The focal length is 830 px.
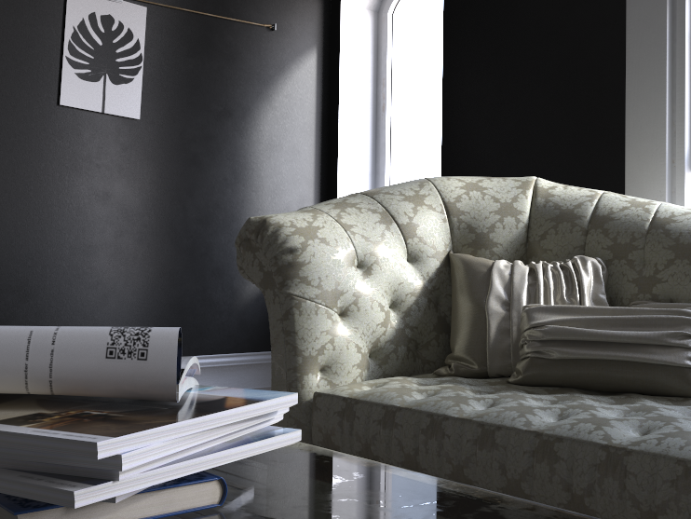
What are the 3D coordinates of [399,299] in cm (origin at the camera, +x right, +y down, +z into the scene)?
(18, 13, 269)

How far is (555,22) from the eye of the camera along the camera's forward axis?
147 inches

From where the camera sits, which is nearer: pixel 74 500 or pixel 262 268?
pixel 74 500

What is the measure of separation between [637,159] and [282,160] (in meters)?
2.12

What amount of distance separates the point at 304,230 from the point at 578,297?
2.86 ft

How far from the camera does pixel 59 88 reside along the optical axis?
389 cm

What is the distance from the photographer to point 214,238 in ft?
14.5

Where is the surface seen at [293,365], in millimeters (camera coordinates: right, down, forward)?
(-151, 312, 2434)

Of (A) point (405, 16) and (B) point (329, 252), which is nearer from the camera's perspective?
(B) point (329, 252)

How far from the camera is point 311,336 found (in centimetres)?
245

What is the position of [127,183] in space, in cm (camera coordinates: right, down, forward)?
(-108, -38, 411)

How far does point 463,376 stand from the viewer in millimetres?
2504

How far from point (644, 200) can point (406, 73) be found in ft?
7.94

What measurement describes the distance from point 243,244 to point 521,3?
81.6 inches

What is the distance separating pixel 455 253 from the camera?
2.81m

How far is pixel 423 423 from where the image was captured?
80.5 inches

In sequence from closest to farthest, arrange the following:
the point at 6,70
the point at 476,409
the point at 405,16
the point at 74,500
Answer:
the point at 74,500
the point at 476,409
the point at 6,70
the point at 405,16

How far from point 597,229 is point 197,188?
2304mm

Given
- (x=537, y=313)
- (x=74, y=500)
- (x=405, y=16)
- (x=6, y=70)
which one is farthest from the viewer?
(x=405, y=16)

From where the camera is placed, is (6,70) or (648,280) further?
(6,70)

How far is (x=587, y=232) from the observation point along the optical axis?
9.11 feet

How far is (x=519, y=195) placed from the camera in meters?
2.91

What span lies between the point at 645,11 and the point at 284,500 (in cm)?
309
